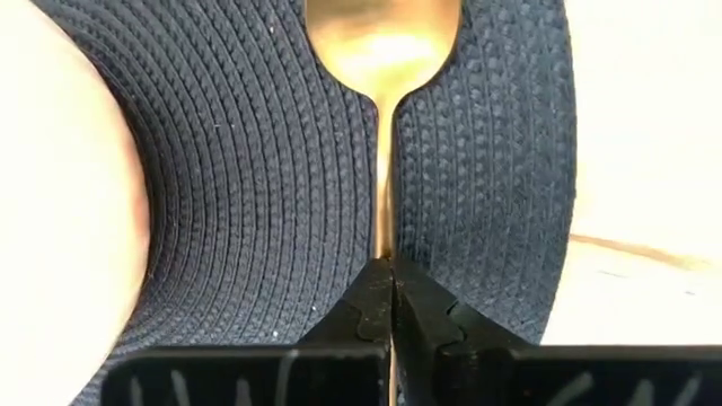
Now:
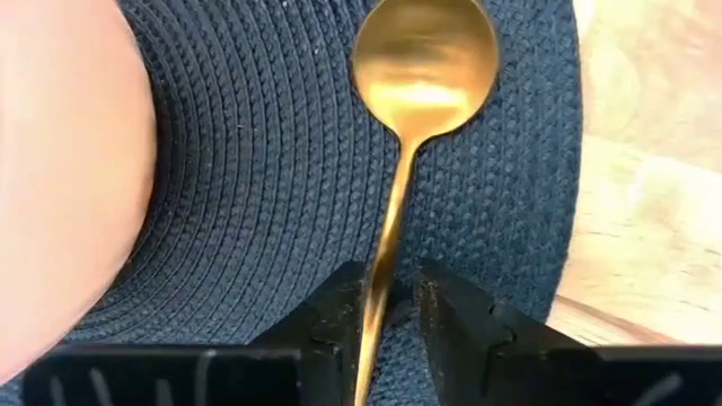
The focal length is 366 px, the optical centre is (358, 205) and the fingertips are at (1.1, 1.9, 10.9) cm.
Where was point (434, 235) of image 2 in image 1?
[432, 197]
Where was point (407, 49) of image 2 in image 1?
[362, 5]
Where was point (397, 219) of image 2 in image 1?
[389, 189]
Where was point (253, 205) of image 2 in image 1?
[248, 201]
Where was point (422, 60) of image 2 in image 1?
[381, 12]
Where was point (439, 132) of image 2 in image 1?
[414, 88]
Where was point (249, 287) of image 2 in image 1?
[264, 280]
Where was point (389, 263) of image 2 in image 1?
[391, 235]
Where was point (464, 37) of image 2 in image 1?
out of view
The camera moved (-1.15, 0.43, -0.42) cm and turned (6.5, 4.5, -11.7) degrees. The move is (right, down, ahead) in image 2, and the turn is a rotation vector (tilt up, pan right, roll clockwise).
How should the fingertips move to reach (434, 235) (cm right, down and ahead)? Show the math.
Same point in image 1: (432, 197)
Lens distortion: small
Corrected for the turn = (432, 197) rotated by (-6.5, -4.5, 11.7) degrees = (399, 250)
Disparity in x = 399 − 434 = -35 px
Pixels from centre = 399 − 358 = 41 px
Depth = (focal length × move right − pixels from centre × move ahead) / disparity = (366 × (-1.15) − 41 × (-0.42)) / (-35) = (-420.9 − (-17.22)) / (-35) = -403.68 / (-35) = 11.5 cm
Right of the camera = (x − centre x) × depth / focal length = (434 − 358) × 11.5 / 366 = 2.4 cm
Down from the camera = (y − centre y) × depth / focal length = (235 − 205) × 11.5 / 366 = 0.9 cm
Offset = (right, down, depth) − fingertips = (2.4, 0.9, 11.5) − (1.1, 1.9, 10.9) = (1.3, -1.0, 0.6) cm
Between the fingers? maybe
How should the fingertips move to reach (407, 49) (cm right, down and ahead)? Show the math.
Same point in image 1: (362, 5)
Lens distortion: small
Corrected for the turn = (362, 5) rotated by (-6.5, -4.5, 11.7) degrees = (368, 58)
Disparity in x = 368 − 407 = -39 px
Pixels from centre = 368 − 358 = 10 px
Depth = (focal length × move right − pixels from centre × move ahead) / disparity = (366 × (-1.15) − 10 × (-0.42)) / (-39) = (-420.9 − (-4.2)) / (-39) = -416.7 / (-39) = 10.7 cm
Right of the camera = (x − centre x) × depth / focal length = (407 − 358) × 10.7 / 366 = 1.4 cm
Down from the camera = (y − centre y) × depth / focal length = (49 − 205) × 10.7 / 366 = -4.6 cm
Offset = (right, down, depth) − fingertips = (1.4, -4.6, 10.7) − (1.1, 1.9, 10.9) = (0.3, -6.5, -0.2) cm
Between the fingers? no
